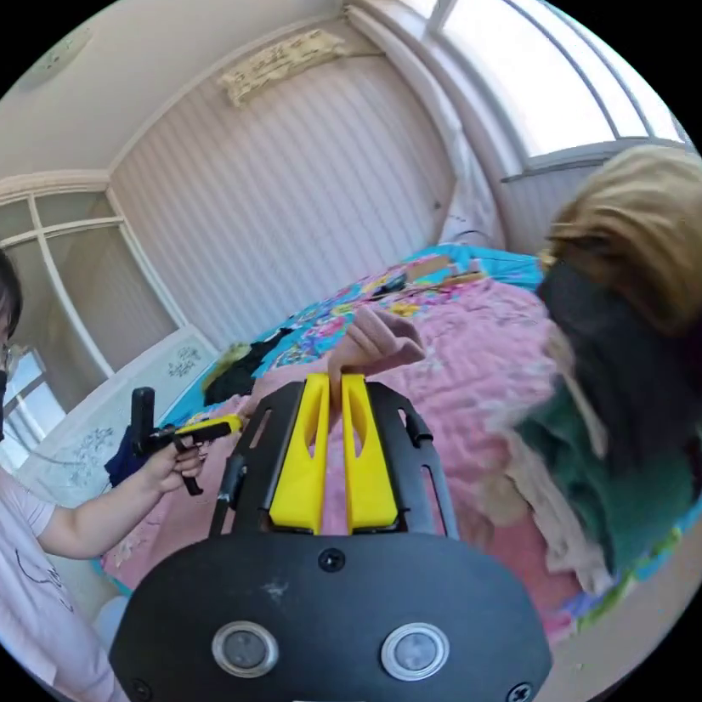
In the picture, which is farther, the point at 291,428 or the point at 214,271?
the point at 214,271

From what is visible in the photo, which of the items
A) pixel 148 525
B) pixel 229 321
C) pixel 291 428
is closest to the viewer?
pixel 291 428

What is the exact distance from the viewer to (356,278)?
6.023 feet

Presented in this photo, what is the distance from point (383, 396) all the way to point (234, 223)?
2.06 m

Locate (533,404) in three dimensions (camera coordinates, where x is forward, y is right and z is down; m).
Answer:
(0.318, 0.298, 0.078)

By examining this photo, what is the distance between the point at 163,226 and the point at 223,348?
51.05 inches

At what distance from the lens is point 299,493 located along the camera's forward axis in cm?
6.0

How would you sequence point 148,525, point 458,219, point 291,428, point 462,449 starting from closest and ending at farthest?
1. point 291,428
2. point 462,449
3. point 148,525
4. point 458,219

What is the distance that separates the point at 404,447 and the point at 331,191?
1.90m

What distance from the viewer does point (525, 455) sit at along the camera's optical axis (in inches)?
9.69

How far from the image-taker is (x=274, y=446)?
0.242 feet

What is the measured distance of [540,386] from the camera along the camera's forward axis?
340 mm

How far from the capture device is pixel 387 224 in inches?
65.10

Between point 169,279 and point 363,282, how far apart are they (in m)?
1.75

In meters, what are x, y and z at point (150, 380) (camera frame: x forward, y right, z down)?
(1.301, -1.414, 0.177)

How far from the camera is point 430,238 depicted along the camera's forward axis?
1.69 metres

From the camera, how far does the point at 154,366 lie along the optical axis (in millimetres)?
1377

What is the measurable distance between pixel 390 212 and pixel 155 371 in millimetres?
2085

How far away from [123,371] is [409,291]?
5.951 ft

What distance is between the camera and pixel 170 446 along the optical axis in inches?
11.22

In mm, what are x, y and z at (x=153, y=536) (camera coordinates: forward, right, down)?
(384, -549, 509)

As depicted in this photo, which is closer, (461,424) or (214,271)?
(461,424)
